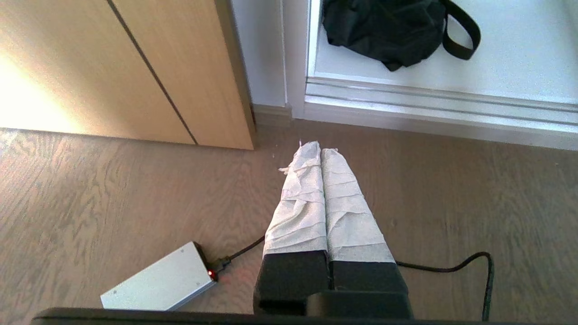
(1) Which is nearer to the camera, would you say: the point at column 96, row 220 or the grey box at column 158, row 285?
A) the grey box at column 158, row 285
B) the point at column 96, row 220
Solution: A) the grey box at column 158, row 285
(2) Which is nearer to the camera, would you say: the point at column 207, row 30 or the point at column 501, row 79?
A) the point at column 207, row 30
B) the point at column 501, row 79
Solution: A) the point at column 207, row 30
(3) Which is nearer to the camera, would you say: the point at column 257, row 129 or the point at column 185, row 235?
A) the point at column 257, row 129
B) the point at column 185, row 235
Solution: B) the point at column 185, row 235
